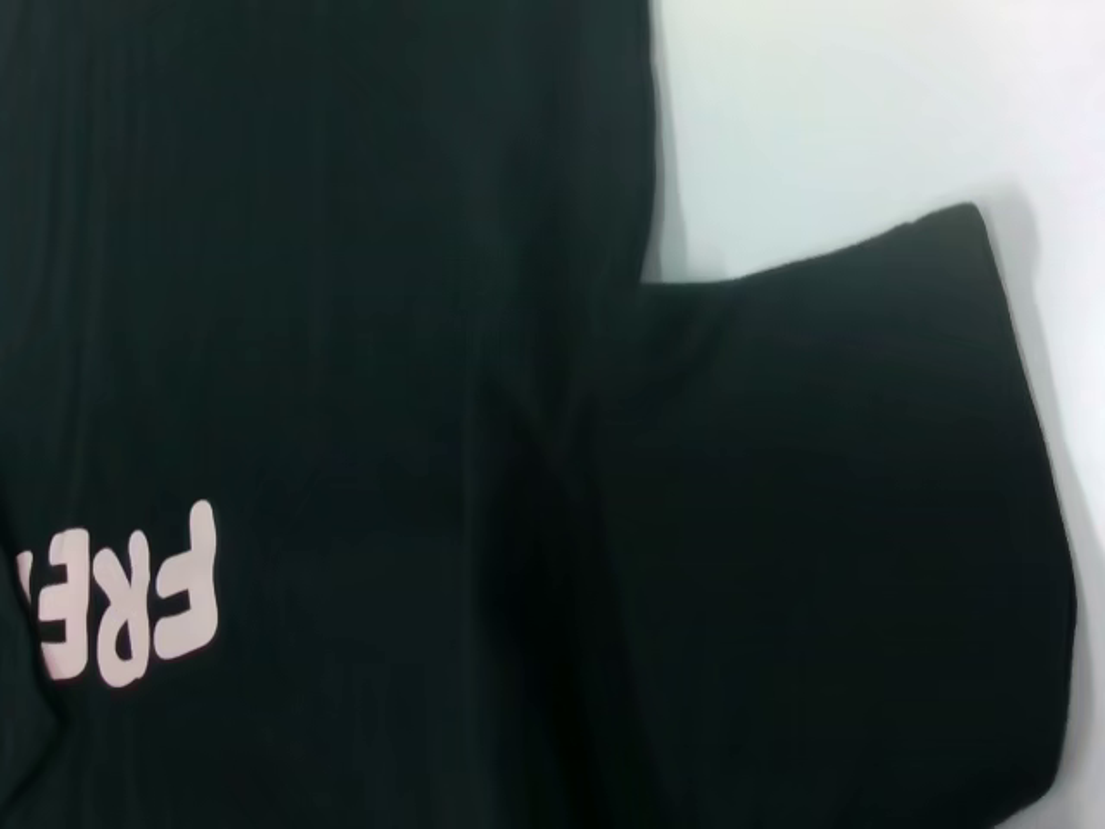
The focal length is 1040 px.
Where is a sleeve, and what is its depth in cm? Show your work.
Location: (819, 617)
Edges: (562, 550), (1059, 509)
Span in the image = √((1059 − 562)² + (550 − 509)²) = 499 px
Physical span ≈ 11.0 cm
Distance = focal length × physical span ÷ span in the image = 1040 × 11.0 ÷ 499 = 22.9 cm
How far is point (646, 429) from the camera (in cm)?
24.8
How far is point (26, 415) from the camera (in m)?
0.43
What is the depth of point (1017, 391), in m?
0.20
